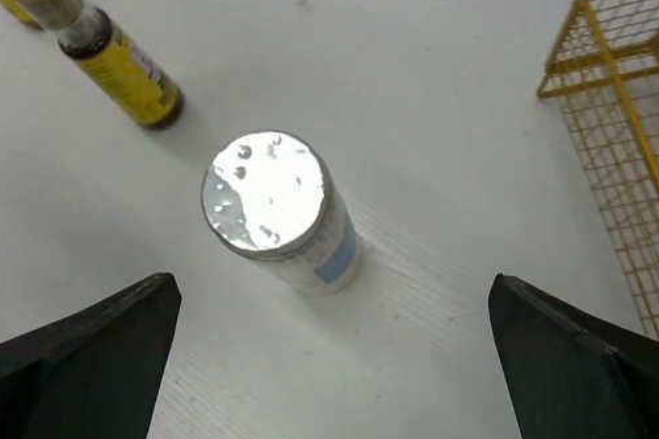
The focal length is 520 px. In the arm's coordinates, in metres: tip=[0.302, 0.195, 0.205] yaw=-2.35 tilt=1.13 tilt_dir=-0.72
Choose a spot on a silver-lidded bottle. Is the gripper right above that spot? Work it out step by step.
Silver-lidded bottle: pixel (274, 206)
Spot straight below the gripper: (376, 326)
Offset right in the image ~ -0.034 m
Offset up in the image ~ 0.043 m
Image right, in the arm's axes = (cos(yaw), sin(yaw)) = (cos(-2.35), sin(-2.35)) = (-0.703, -0.711)
Image up, in the arm's axes = (-sin(yaw), cos(yaw)) = (0.711, -0.703)
Move = offset right * image right + offset up * image up = -0.034 * (-0.703, -0.711) + 0.043 * (0.711, -0.703) = (0.054, -0.006) m
Goal = tip + move = (0.302, 0.195) + (0.054, -0.006) = (0.356, 0.189) m
Distance to move = sqrt(0.054**2 + (-0.006)**2) = 0.054 m
Lined up (within 0.02 m)? 0.054 >= 0.02, so no
